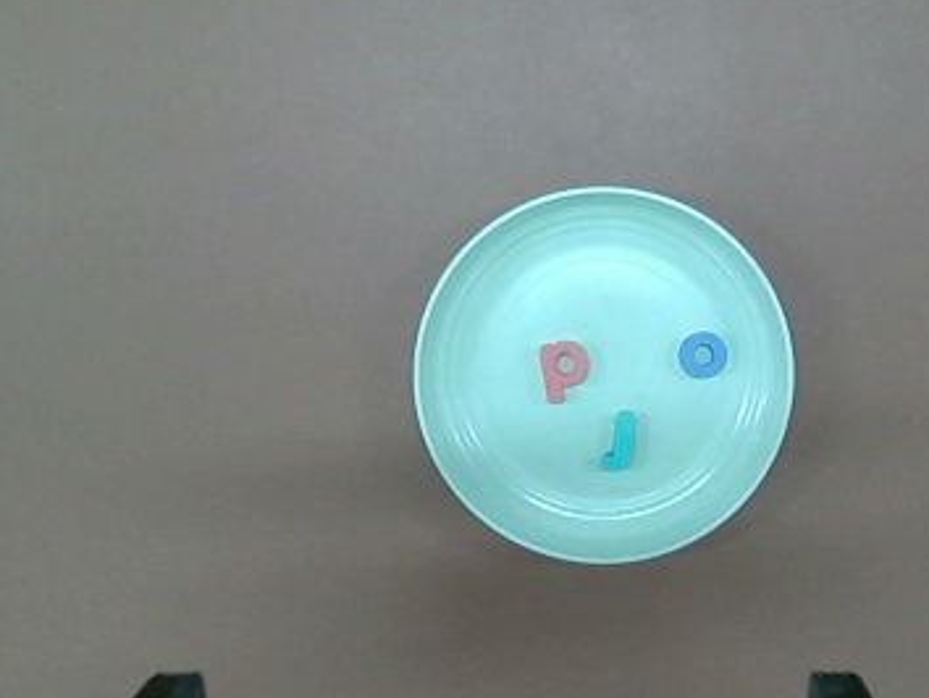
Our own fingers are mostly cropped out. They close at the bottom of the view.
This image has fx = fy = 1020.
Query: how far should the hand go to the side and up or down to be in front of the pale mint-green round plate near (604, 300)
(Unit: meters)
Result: Right: 0.026 m / up: 0.034 m
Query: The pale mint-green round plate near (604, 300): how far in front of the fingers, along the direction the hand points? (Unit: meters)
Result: About 0.384 m
